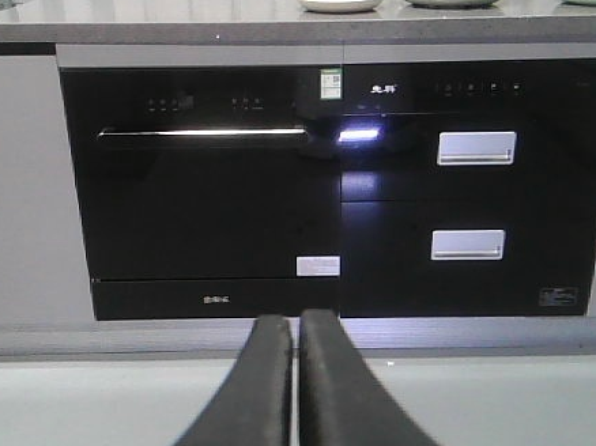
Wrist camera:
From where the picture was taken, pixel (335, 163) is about 1.46 m away.
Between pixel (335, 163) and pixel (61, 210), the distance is 0.61 m.
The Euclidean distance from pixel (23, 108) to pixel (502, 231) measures 1.07 m.
